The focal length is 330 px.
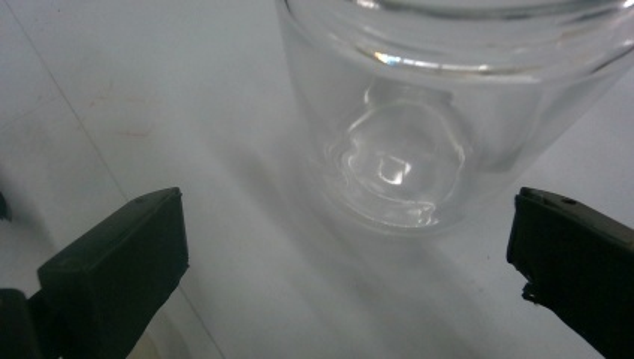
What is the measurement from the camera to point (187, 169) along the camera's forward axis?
15.6 centimetres

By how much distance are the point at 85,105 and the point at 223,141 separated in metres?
0.087

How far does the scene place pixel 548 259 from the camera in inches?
3.00

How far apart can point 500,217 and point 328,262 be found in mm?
75

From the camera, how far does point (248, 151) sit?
0.159 m

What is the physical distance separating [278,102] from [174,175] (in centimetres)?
6.5

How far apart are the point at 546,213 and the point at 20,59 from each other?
284mm

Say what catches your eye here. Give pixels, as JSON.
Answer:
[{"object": "clear glass jar", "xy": [449, 112]}]

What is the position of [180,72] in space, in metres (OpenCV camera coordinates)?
(-0.079, -0.062, 0.189)

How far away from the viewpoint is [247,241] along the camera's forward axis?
137 millimetres

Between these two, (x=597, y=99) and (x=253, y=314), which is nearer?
(x=253, y=314)

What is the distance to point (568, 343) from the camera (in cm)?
11.3

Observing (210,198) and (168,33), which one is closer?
(210,198)

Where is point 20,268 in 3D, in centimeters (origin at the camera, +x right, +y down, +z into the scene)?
(-12.6, 3.8, 13.7)

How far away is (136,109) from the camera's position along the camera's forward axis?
17.7 centimetres

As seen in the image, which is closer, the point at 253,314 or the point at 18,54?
the point at 253,314

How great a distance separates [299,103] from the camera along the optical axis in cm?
17.2

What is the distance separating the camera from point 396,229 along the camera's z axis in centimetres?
13.6
